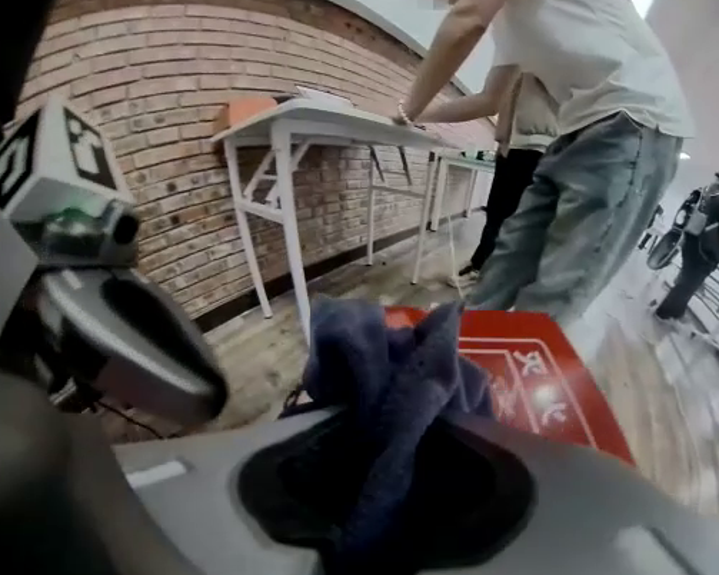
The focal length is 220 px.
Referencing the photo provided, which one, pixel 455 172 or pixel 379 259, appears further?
pixel 455 172

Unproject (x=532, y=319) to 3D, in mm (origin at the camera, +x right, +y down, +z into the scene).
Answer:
(162, 30, 164)

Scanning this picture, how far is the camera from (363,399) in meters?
0.093

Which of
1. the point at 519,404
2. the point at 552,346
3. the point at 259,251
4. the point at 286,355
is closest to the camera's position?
the point at 519,404

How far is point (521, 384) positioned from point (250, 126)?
0.661 meters

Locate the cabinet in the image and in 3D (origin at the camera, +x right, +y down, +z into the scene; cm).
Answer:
(542, 385), at (12.3, 6.7, 10.8)

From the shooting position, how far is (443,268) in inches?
57.13

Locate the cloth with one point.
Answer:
(390, 376)

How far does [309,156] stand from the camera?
0.994 m

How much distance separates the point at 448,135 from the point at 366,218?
1.330m

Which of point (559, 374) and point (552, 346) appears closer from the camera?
point (559, 374)

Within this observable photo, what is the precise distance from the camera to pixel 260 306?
1093 mm

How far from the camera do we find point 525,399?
10.3 centimetres

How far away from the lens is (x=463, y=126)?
1929 mm

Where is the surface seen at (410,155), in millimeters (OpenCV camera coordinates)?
(376, -1042, 1515)

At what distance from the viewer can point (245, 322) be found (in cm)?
99.5

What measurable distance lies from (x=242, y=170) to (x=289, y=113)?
581 millimetres

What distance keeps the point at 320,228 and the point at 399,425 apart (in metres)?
1.247

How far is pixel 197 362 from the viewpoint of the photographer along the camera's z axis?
0.103 metres
